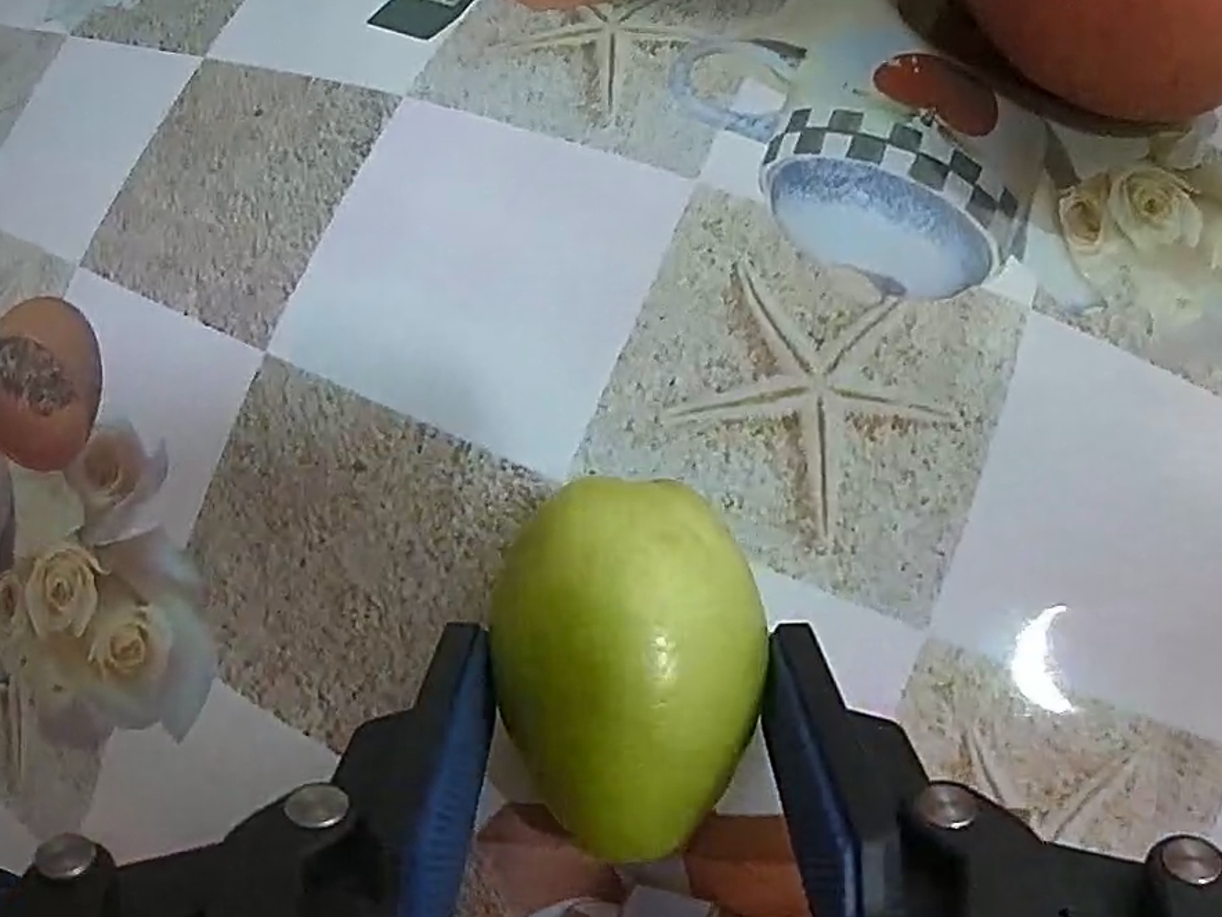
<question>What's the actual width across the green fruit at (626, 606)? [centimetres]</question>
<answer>About 4 cm.</answer>
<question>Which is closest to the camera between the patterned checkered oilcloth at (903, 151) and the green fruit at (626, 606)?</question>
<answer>Going with the green fruit.</answer>
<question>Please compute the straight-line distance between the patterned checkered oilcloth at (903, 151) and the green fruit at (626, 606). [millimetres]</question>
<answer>My estimate is 107 mm.</answer>
